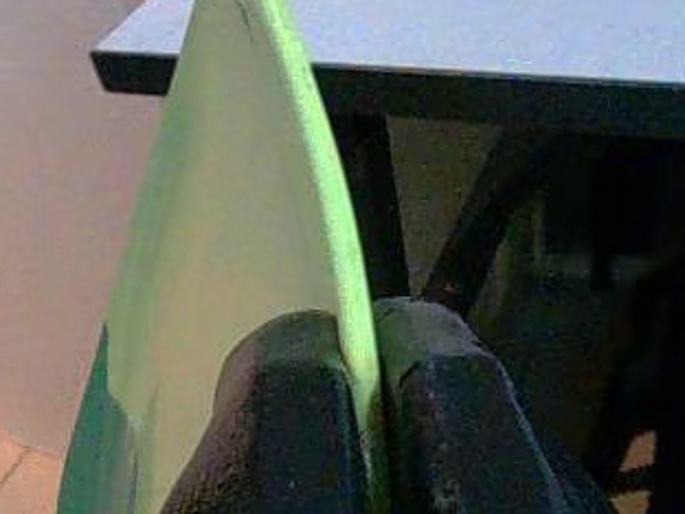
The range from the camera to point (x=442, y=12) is 0.28 metres.
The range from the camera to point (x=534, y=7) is 0.27 metres.
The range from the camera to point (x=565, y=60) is 0.24 metres.
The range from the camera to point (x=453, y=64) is 0.25 metres.
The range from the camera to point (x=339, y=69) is 0.26 metres.
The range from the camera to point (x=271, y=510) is 0.06 metres.
